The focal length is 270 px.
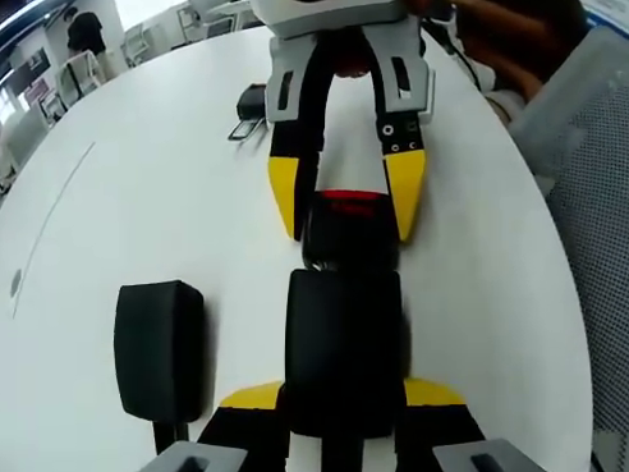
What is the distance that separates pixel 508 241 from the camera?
0.14 metres

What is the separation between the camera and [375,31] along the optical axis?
4.67 inches

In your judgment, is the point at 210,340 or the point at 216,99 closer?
the point at 210,340

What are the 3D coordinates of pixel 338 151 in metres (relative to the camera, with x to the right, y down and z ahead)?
(0.017, -0.065, 0.202)

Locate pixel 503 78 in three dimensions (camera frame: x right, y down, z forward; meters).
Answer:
(0.496, -0.444, 0.512)

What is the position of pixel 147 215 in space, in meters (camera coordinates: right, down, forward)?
(-0.137, -0.019, 0.192)

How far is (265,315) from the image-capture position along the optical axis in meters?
0.14

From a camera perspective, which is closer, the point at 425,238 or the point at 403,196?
the point at 403,196

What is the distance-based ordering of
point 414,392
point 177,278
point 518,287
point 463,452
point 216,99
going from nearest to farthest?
point 463,452 → point 414,392 → point 518,287 → point 177,278 → point 216,99

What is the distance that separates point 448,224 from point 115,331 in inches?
8.12

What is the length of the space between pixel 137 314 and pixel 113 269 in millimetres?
87

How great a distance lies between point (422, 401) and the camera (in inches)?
2.99

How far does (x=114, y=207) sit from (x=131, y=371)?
0.563 feet

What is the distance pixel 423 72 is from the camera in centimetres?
11.6

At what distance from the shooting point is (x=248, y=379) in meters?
0.12

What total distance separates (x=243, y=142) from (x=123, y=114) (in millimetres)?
311

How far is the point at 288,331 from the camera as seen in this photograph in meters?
0.10

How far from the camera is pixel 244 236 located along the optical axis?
0.17 meters

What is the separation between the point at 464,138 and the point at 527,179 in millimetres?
66

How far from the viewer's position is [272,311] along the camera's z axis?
13.9 cm

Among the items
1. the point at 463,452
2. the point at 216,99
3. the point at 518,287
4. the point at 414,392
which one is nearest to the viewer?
the point at 463,452

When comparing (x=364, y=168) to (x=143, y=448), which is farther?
(x=364, y=168)

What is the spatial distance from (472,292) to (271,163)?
0.14 meters
